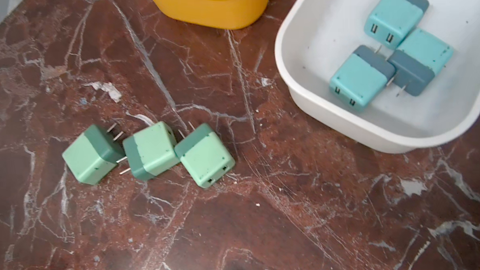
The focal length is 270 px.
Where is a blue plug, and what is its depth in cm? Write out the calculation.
Pixel: (398, 12)
Edge pixels: (378, 3), (413, 28)
Span in pixels = sqrt((413 - 378)^2 + (28 - 3)^2) = 43 px
True span: about 4.1 cm
Distance = focal length * true span / span in pixels = 270 * 4.1 / 43 = 25.7 cm
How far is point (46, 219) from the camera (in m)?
0.29
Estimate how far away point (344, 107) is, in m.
0.28
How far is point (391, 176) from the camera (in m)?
0.25
